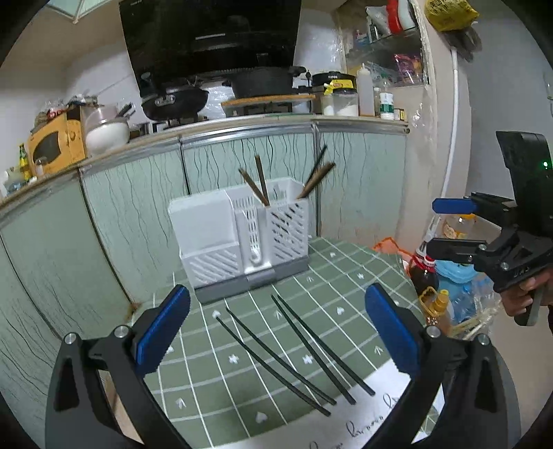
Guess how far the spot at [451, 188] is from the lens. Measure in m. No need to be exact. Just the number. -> 0.65
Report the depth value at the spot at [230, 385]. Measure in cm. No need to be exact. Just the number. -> 23
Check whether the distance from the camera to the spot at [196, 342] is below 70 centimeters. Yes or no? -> yes
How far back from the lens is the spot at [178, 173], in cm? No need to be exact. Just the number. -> 64
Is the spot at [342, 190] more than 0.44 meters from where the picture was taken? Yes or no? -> yes
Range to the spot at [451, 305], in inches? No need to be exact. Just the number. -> 20
